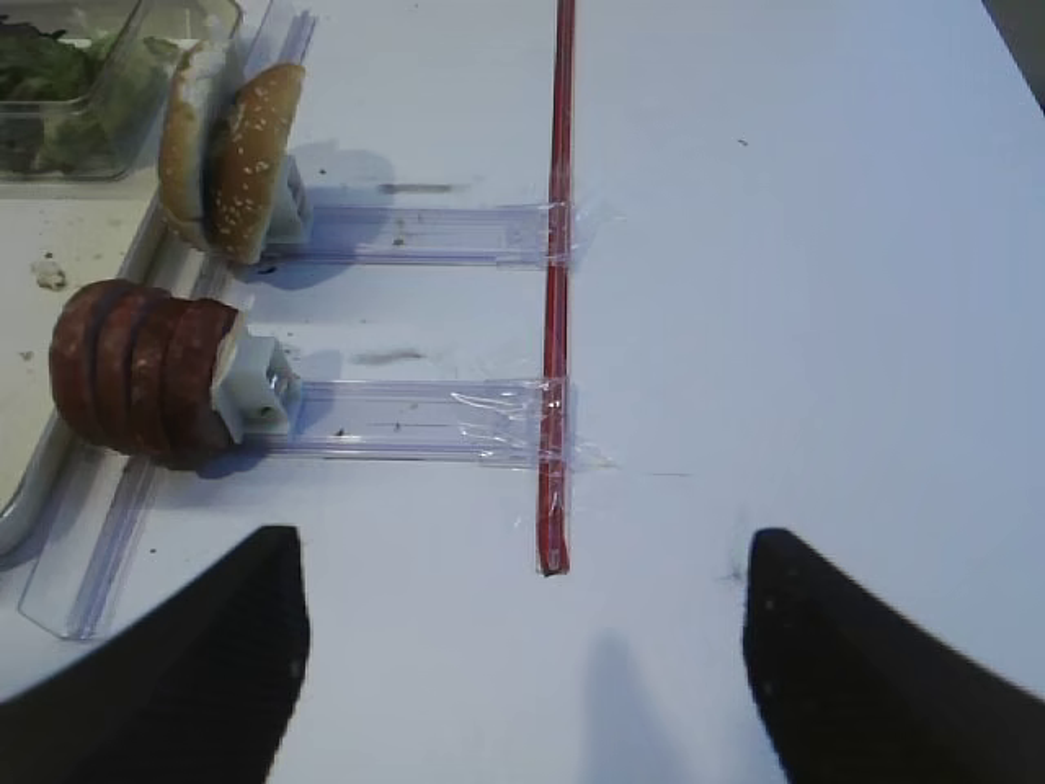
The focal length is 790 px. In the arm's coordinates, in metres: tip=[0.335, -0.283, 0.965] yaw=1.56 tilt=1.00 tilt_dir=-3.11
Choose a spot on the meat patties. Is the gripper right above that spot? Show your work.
Meat patties: at (137, 374)
Where the gripper would land: (553, 768)
Gap right in the picture ≈ -0.135 m
Gap up in the picture ≈ 0.111 m
Picture right, in the arm's axes = (cos(yaw), sin(yaw)) = (cos(1.56), sin(1.56)) = (0.011, 1.000)
Picture up, in the arm's axes = (-sin(yaw), cos(yaw)) = (-1.000, 0.011)
Move = gap right × picture right + gap up × picture up = -0.135 × (0.011, 1.000) + 0.111 × (-1.000, 0.011) = (-0.112, -0.134) m
Goal = tip + move = (0.335, -0.283) + (-0.112, -0.134) = (0.223, -0.417) m
Length of the move = √((-0.112)² + (-0.134)²) = 0.175 m
Lined up (within 0.02 m)? 0.175 ≥ 0.02, so no
